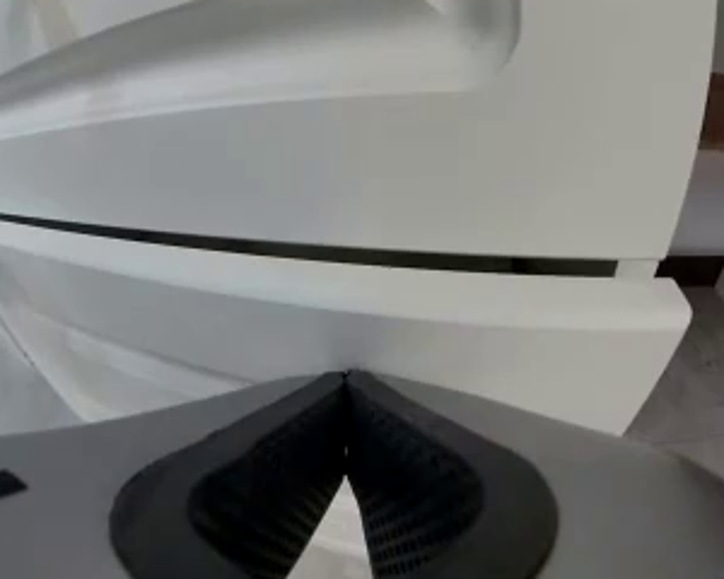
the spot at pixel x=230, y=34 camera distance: 2.9in
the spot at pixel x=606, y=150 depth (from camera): 2.8in
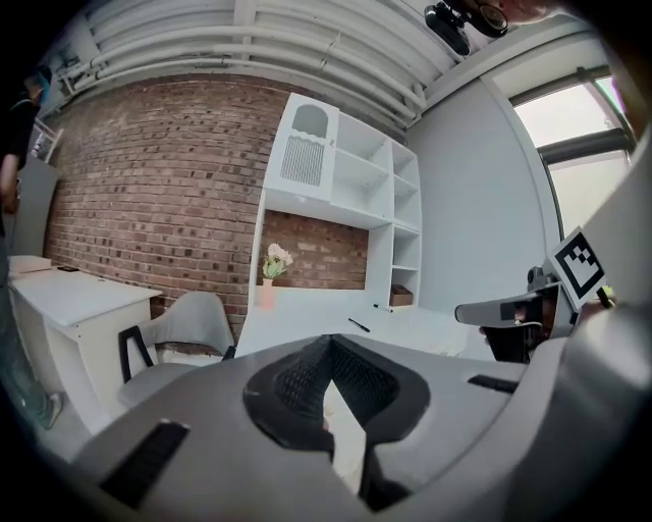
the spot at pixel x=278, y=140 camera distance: 22.8in
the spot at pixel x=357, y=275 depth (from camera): 43.6in
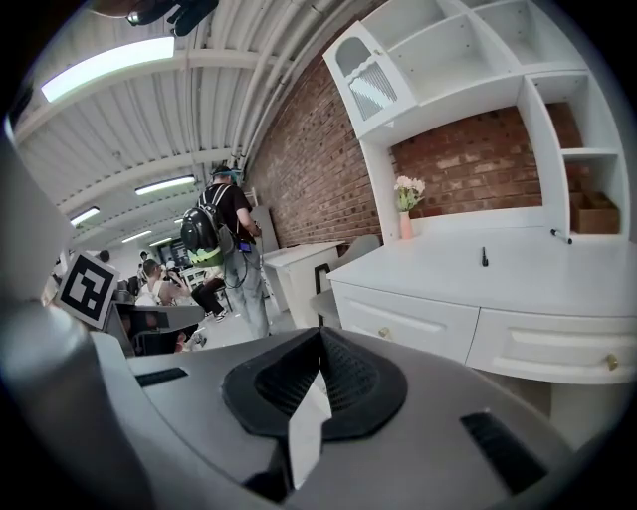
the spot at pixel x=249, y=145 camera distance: 79.1in
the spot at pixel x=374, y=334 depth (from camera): 15.1in
